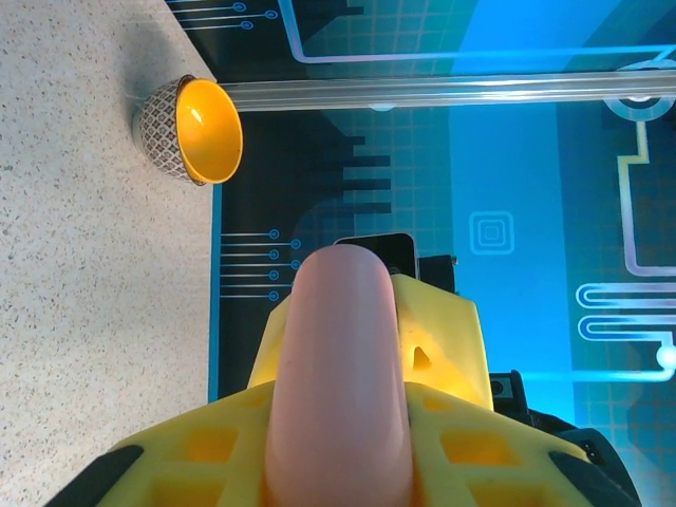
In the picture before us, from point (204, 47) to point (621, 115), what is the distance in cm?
71.5

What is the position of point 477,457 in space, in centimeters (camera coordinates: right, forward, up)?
(2.3, 6.6, -3.3)

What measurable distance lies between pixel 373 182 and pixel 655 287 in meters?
0.508

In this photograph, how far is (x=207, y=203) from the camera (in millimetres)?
653

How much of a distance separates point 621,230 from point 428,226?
32.8 cm

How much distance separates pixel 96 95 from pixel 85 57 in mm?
32

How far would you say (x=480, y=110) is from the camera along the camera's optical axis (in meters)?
0.740

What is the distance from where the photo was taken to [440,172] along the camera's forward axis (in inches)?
28.90

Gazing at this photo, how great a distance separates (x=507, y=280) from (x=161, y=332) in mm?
550

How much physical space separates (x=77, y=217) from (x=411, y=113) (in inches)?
22.83

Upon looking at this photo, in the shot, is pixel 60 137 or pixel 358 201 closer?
pixel 60 137

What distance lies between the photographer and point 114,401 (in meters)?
0.397

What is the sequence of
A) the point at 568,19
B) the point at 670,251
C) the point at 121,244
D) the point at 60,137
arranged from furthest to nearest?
the point at 670,251, the point at 568,19, the point at 121,244, the point at 60,137

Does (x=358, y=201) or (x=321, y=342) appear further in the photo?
(x=358, y=201)

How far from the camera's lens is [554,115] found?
728mm

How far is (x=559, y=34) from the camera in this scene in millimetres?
611

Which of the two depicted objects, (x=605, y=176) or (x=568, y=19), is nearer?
(x=568, y=19)

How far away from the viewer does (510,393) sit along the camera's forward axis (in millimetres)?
165

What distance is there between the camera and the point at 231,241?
0.741 m

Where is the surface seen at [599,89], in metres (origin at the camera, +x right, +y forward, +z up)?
(0.458, 0.712, 0.286)

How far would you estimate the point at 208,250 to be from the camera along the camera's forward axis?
2.147 feet

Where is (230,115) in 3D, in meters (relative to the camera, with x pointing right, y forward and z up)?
(-0.128, 0.489, 0.164)

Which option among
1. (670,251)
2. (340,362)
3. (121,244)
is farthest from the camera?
(670,251)
